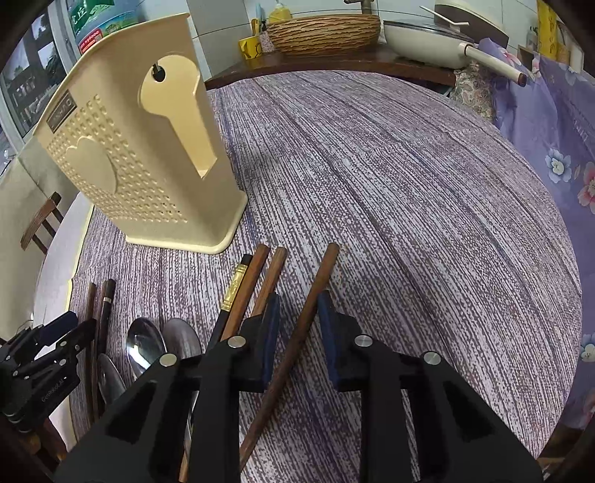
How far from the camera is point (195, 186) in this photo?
0.397 ft

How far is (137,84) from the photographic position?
6.2cm

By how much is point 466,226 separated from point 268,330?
0.155 metres

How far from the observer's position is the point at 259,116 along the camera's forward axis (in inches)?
11.14

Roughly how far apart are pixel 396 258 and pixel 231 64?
97.3 centimetres

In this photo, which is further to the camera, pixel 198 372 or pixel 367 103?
pixel 367 103

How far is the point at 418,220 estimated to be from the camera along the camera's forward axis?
0.490ft

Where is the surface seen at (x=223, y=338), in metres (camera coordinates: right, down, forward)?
(-0.043, 0.056, 0.117)

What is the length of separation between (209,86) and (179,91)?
2.332 ft

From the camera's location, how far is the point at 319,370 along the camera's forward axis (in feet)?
0.349

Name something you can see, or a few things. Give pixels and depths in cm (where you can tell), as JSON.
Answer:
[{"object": "white pan", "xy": [435, 40]}, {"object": "woven basket", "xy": [323, 31]}, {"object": "cream perforated utensil holder", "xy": [130, 159], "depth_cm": 8.9}]

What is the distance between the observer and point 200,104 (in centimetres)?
10.9

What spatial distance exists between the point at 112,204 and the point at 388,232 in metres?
0.211

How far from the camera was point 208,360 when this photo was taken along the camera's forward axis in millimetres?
64

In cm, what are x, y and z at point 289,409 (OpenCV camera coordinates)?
(-0.5, 8.8, 9.6)

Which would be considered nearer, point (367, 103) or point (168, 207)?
point (168, 207)

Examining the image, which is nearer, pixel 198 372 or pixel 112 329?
pixel 198 372

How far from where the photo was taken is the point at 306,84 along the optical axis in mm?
344
